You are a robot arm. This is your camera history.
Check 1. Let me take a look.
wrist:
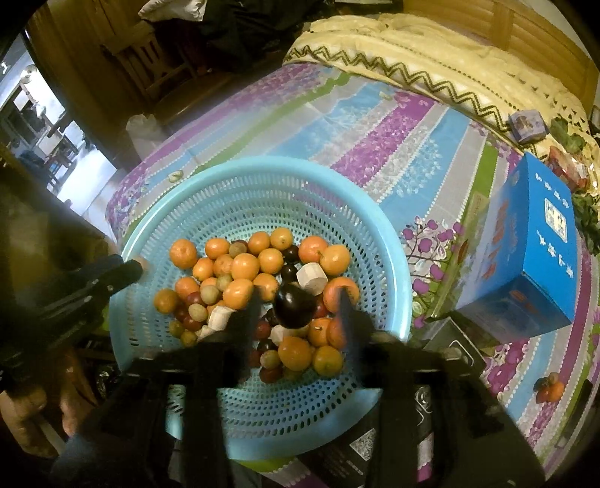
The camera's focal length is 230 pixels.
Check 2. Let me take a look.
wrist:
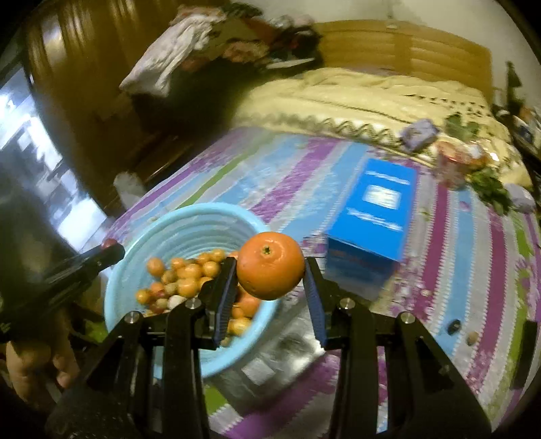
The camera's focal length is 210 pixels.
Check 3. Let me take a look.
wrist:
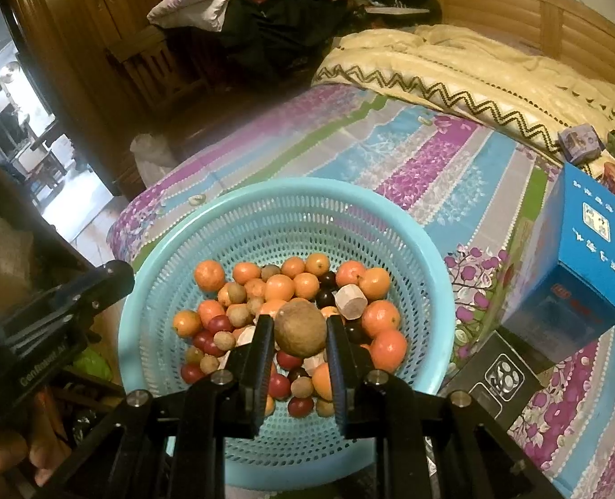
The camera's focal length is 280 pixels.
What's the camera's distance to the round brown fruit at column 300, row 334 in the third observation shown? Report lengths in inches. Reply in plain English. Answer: The camera is 4.2 inches from the round brown fruit at column 300, row 334 in the third observation shown.
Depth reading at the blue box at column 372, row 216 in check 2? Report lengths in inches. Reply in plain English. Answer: Roughly 7.9 inches.
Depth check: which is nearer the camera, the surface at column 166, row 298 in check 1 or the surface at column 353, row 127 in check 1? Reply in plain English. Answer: Closer: the surface at column 166, row 298 in check 1
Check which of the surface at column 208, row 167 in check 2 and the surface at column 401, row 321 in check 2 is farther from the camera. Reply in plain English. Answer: My answer is the surface at column 208, row 167 in check 2.
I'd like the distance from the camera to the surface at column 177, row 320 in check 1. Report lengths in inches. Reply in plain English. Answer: It's roughly 10.9 inches from the lens.
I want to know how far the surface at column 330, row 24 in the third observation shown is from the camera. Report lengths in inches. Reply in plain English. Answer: Depth: 37.9 inches.
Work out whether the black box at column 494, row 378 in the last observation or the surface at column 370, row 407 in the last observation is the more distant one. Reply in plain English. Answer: The black box at column 494, row 378 in the last observation, it's more distant.
